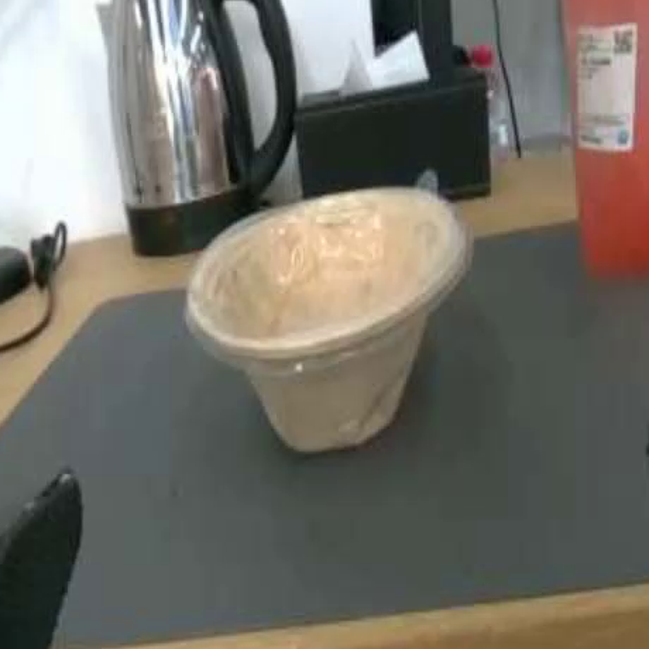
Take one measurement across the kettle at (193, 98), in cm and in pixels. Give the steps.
True span ≈ 20.1 cm
Opposite edges: (110, 98), (295, 98)
Span in the image = 295 - 110 = 185 px
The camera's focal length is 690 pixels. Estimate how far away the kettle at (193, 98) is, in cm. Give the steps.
Depth = focal length * true span / span in the image = 690 * 20.1 / 185 = 75.0 cm
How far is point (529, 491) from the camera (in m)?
0.314
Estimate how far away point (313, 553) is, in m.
0.308
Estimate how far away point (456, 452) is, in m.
0.349
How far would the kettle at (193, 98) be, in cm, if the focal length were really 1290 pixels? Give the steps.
Depth = focal length * true span / span in the image = 1290 * 20.1 / 185 = 140.2 cm
